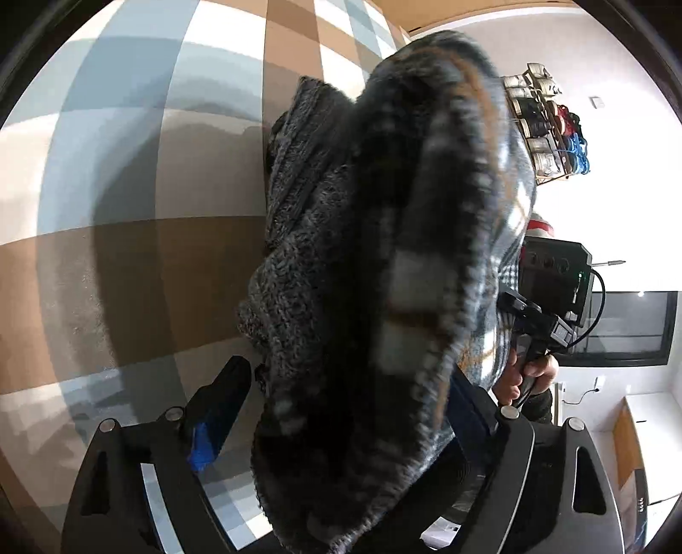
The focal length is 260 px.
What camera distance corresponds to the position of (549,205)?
1.035m

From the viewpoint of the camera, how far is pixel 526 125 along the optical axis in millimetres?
822

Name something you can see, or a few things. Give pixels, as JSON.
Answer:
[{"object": "shoe rack", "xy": [550, 128]}, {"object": "garment", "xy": [384, 264]}]

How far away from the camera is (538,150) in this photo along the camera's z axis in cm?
84.5
